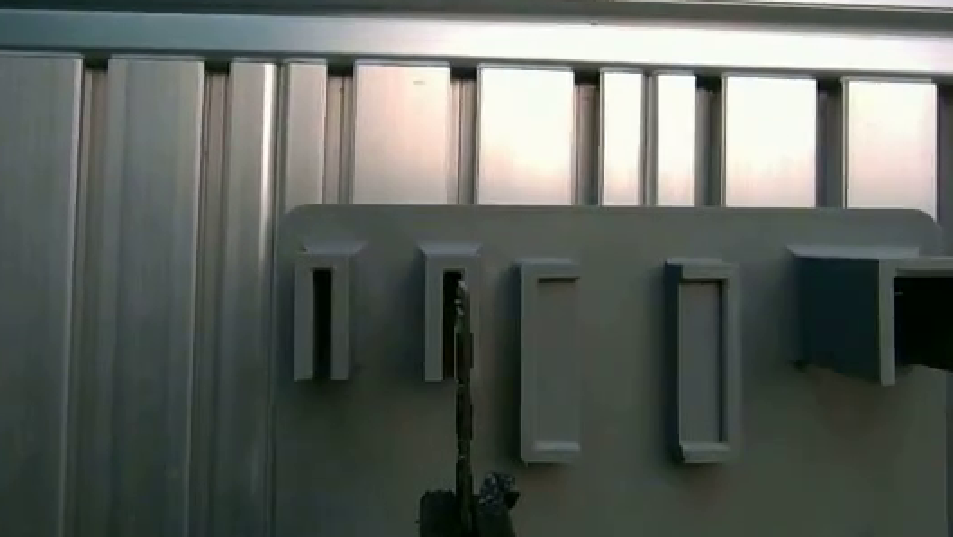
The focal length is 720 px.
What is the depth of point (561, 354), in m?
0.214
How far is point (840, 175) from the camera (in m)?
0.230
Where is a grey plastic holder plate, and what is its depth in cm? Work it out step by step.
Pixel: (654, 418)
Edges: (276, 411), (944, 415)
Span in pixels = sqrt((944 - 276)^2 + (415 - 411)^2) = 668 px
Actual span ≈ 21.0 cm
Distance = focal length * actual span / span in pixels = 720 * 21.0 / 668 = 22.6 cm
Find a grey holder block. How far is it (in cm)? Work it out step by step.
Pixel: (703, 303)
Edges: (702, 259), (705, 461)
Span in pixels = sqrt((705 - 702)^2 + (461 - 259)^2) = 202 px
Actual span ≈ 5.9 cm
Distance = focal length * actual span / span in pixels = 720 * 5.9 / 202 = 21.0 cm
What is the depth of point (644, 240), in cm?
22.1
